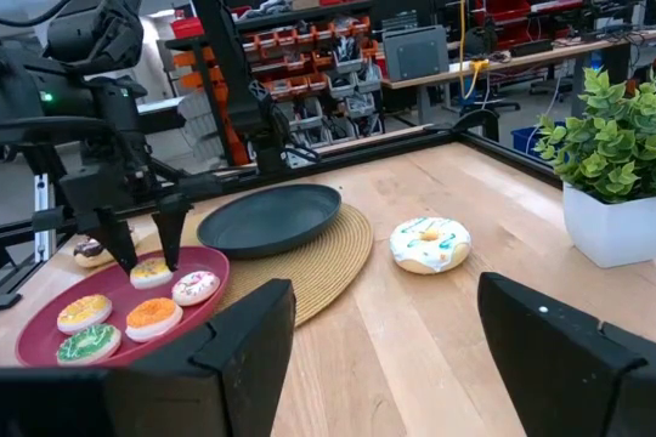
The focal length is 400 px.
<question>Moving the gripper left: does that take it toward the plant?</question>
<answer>No.</answer>
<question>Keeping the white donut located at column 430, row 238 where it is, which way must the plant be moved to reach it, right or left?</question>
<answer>Left.</answer>
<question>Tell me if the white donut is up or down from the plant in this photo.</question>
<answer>Down.</answer>
